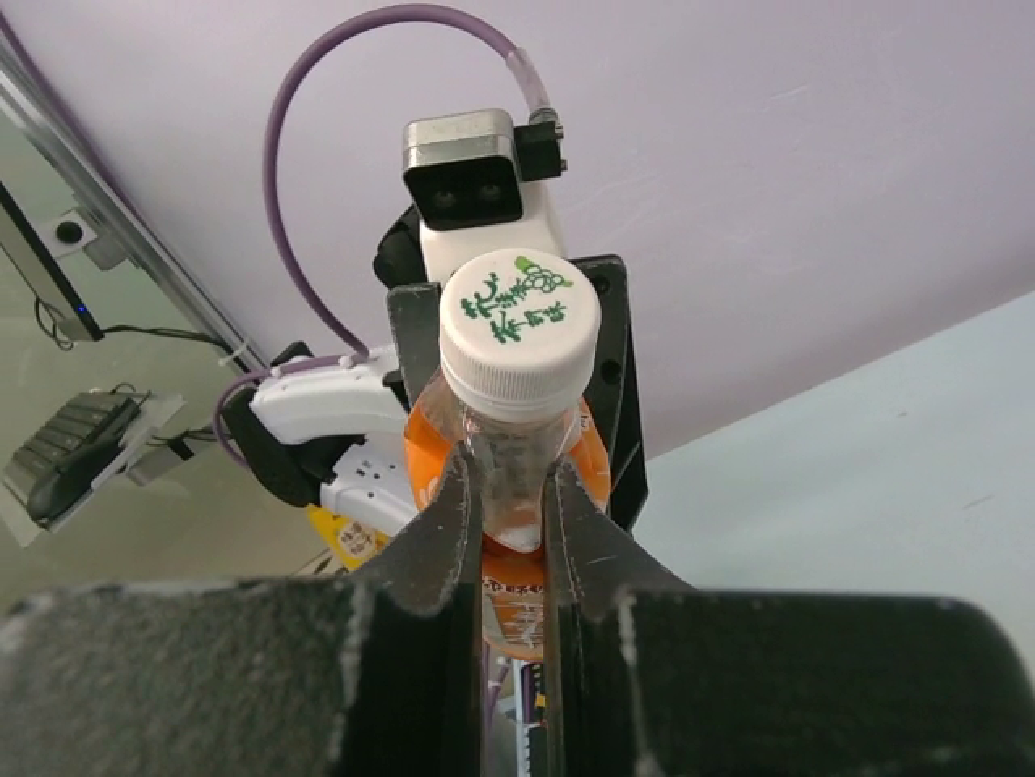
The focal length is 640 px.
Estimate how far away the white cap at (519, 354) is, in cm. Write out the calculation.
Real size ≈ 3.2 cm
Edge pixels: (519, 250), (519, 421)
Size in the image = 421 - 250 = 171 px
Depth = focal length · real size / size in the image = 640 · 3.2 / 171 = 12.0 cm
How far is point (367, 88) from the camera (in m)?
0.645
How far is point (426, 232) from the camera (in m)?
0.269
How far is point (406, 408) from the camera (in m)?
0.419
